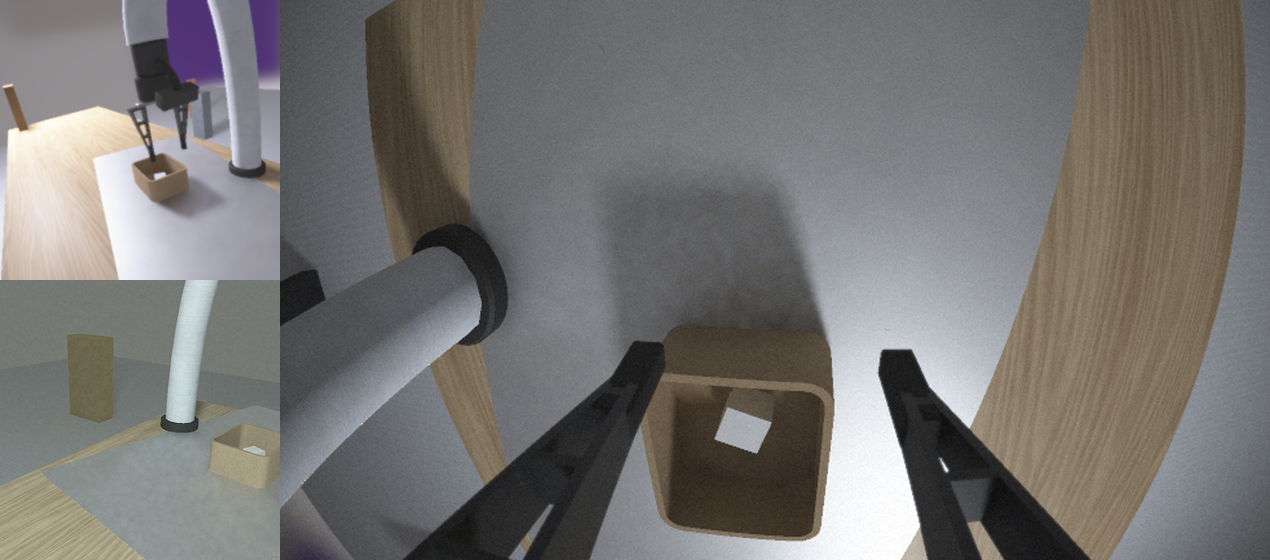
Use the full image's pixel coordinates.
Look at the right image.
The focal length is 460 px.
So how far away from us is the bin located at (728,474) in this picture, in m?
0.325 metres
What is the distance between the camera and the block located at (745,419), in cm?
27.0 centimetres
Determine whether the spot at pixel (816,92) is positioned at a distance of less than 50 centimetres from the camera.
yep
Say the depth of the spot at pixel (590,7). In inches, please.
8.7 inches
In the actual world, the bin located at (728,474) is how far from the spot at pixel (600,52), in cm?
30.2 centimetres
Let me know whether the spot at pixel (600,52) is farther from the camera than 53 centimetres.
nope
